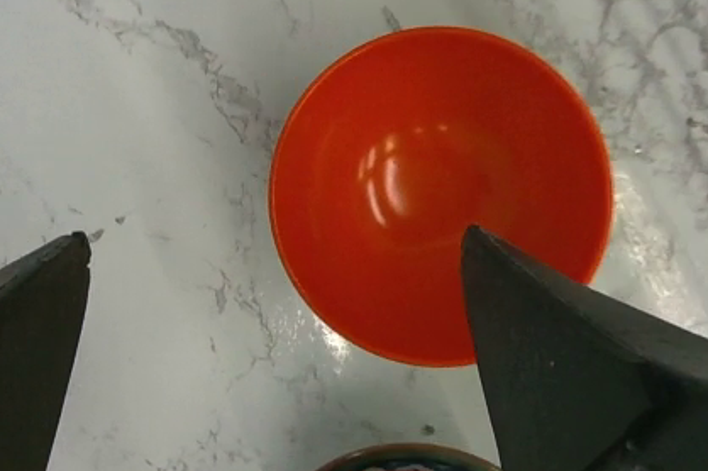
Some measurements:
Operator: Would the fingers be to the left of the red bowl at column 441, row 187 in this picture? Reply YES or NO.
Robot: YES
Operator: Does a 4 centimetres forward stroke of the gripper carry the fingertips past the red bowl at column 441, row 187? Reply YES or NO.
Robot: NO
